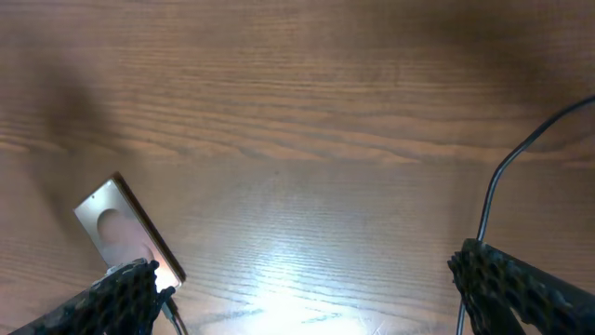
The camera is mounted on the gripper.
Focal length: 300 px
Input: how far away is the point at (544,212) from the camera in this shot
Roughly is fine. Tell me briefly.
Output: 0.31 m from the camera.
Input: What's the distance to the point at (160,40) from the camera position? Roughly is fine. Tell me briefly.
Output: It's 0.38 m away.
Input: Estimate, in the real 3D scene, the distance from the point at (377,164) to the point at (420,275). Roughly is fine. Tell me briefly.
Output: My estimate is 0.13 m.
